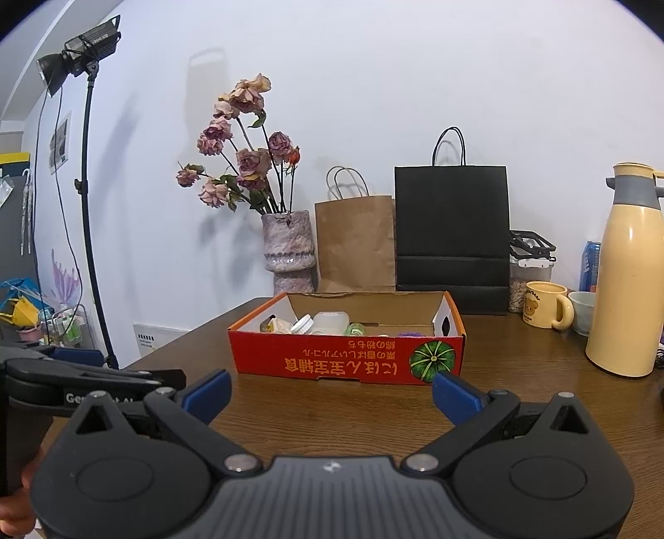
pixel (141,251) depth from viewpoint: 111.2 cm
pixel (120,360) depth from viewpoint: 139.8 cm
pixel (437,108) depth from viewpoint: 64.0 cm
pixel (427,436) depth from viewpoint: 28.9 cm
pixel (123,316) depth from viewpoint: 127.2 cm
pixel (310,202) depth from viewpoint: 82.4 cm
